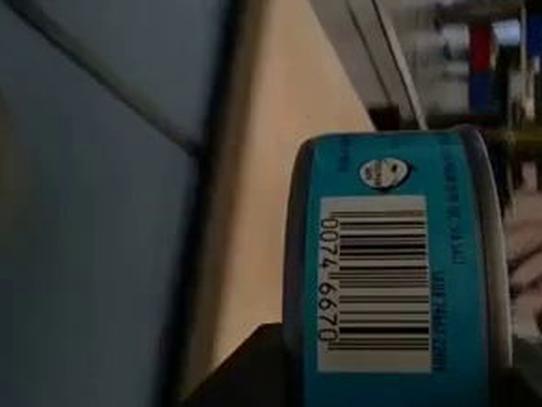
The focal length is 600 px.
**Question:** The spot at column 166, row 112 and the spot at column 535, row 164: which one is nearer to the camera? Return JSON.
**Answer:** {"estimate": "spot at column 166, row 112"}

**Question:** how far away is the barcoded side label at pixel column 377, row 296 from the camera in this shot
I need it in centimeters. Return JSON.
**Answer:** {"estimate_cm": 8.9}

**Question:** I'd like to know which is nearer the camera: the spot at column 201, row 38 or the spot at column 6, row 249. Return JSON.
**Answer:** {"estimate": "spot at column 6, row 249"}

